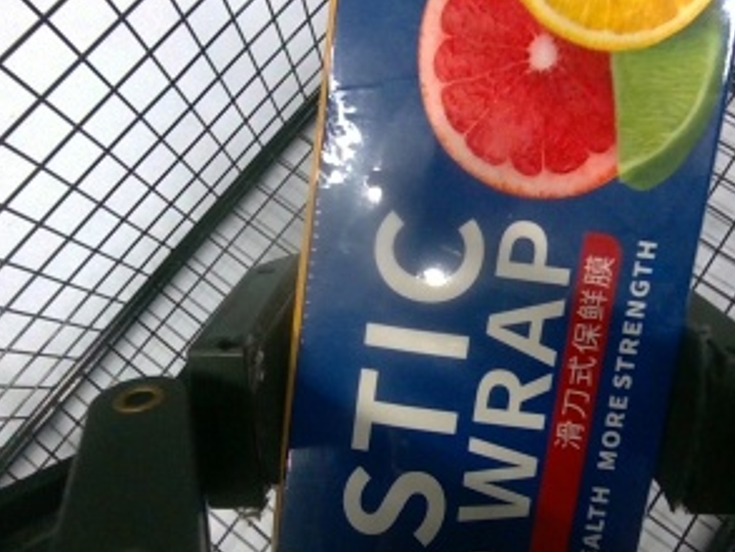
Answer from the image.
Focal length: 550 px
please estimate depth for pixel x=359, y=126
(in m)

Looks like 0.062m.

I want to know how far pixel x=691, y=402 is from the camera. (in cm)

6.1cm.

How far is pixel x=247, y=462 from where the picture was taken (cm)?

Estimated at 6.5cm.

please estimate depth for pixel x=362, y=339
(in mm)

I'd estimate 65mm.

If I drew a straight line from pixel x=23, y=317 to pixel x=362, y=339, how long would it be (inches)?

They're about 7.2in apart.

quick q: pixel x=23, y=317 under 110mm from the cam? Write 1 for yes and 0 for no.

0

